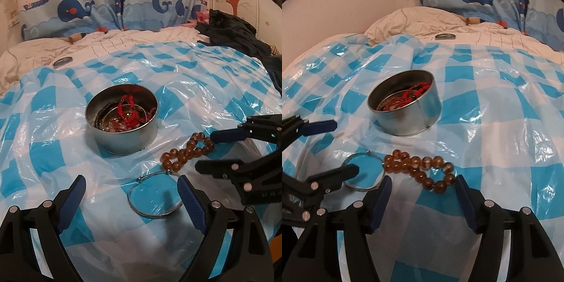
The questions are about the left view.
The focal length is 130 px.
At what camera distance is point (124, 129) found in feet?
0.576

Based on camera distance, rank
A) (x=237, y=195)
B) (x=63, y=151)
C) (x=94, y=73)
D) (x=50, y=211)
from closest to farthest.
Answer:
(x=50, y=211), (x=237, y=195), (x=63, y=151), (x=94, y=73)

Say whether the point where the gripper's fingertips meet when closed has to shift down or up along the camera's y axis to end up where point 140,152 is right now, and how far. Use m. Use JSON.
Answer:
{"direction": "up", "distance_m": 0.021}

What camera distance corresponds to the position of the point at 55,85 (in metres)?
0.204

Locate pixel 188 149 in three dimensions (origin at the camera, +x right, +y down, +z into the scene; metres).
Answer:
(0.061, 0.010, 0.164)

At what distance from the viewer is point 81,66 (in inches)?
15.55

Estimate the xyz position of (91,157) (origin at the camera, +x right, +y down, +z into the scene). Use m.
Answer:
(-0.065, 0.022, 0.168)

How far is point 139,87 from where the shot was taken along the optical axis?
19.3 cm

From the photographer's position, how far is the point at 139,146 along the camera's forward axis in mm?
170

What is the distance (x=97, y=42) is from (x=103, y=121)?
72.8cm

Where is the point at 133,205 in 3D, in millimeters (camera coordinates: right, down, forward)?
(-6, 68, 129)

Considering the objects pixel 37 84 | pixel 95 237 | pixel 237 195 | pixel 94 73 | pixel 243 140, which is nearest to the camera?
pixel 95 237

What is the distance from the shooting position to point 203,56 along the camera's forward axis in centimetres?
43.2

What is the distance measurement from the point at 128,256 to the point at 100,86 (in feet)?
0.965

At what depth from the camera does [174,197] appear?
13.4 cm

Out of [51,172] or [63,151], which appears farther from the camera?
[63,151]

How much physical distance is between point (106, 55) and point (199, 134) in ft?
1.608

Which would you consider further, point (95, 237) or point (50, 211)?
point (95, 237)

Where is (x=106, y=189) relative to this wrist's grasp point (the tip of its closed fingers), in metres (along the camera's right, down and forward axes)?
(-0.029, 0.021, 0.011)

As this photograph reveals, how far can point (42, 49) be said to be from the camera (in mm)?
556

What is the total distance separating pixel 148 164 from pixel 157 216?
66 millimetres

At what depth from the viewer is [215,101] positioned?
21.8 cm

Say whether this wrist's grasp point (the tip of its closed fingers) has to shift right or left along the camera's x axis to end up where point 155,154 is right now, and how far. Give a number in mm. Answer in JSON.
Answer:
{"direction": "right", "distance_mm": 29}

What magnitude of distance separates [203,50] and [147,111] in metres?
0.680

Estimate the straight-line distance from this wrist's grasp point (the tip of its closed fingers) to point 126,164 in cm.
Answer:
3.5

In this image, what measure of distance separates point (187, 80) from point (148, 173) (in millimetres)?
195

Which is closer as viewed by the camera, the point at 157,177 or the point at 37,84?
the point at 157,177
